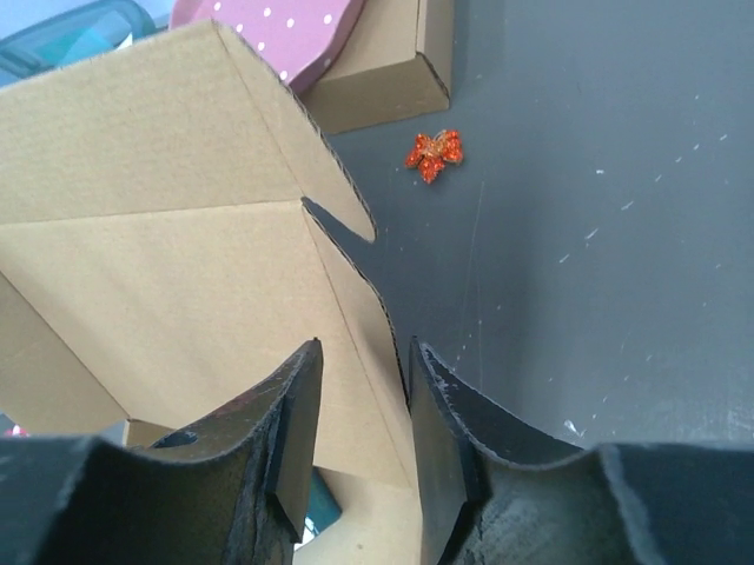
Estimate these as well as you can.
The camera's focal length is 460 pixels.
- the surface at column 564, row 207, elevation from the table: 0mm
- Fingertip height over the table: 182mm
